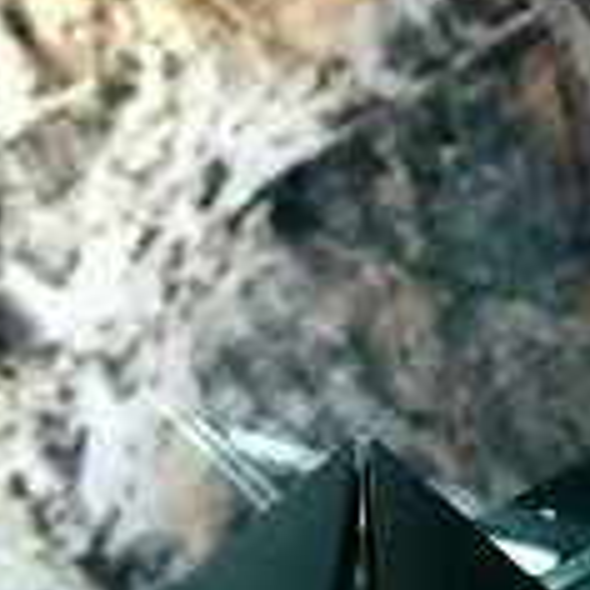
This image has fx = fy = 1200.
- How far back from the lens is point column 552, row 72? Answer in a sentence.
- Seen from the camera, point column 552, row 72 lies at a depth of 0.429 meters.
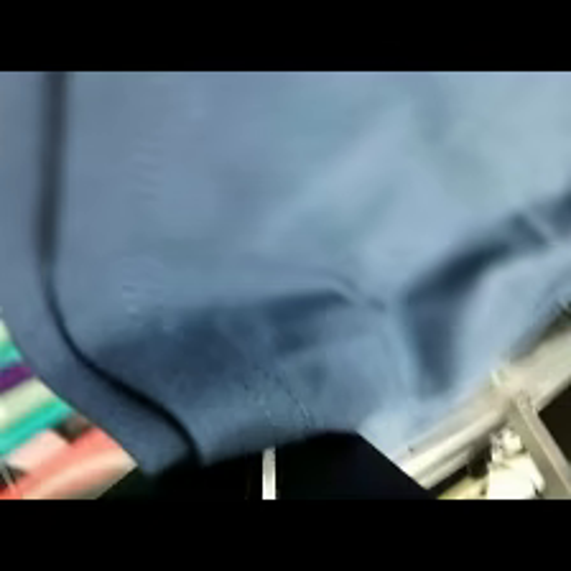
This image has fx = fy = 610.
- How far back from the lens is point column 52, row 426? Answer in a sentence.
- Seen from the camera, point column 52, row 426 lies at a depth of 0.201 meters.
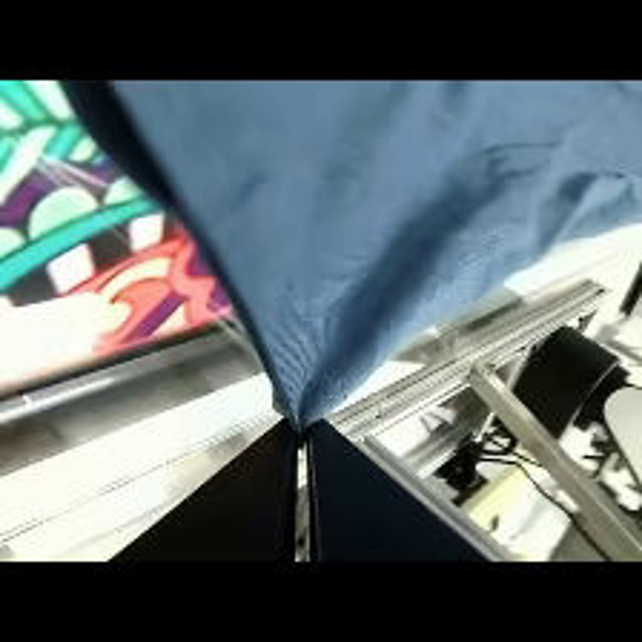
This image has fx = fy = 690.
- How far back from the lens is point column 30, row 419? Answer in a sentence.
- Seen from the camera, point column 30, row 419 lies at a depth of 0.297 meters.
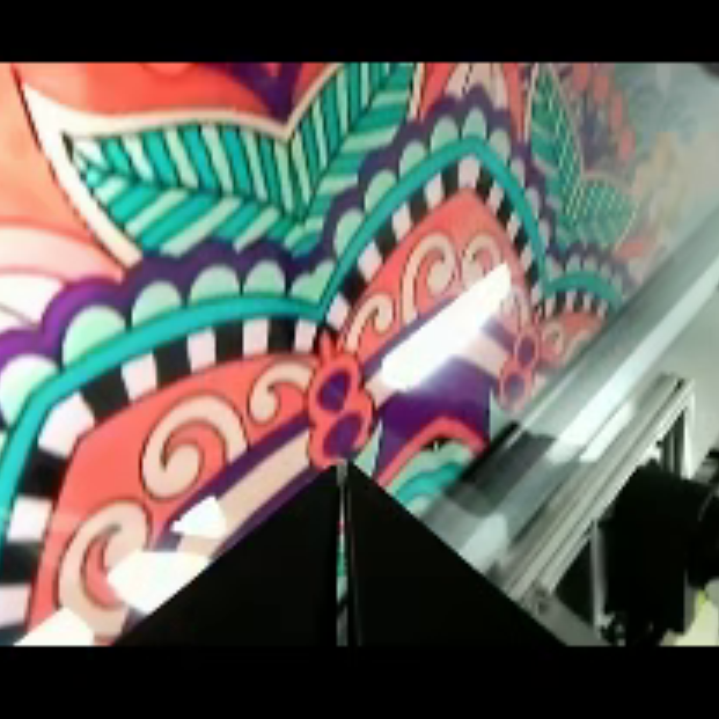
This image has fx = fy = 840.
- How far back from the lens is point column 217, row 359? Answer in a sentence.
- Seen from the camera, point column 217, row 359 lies at a depth of 0.383 meters.
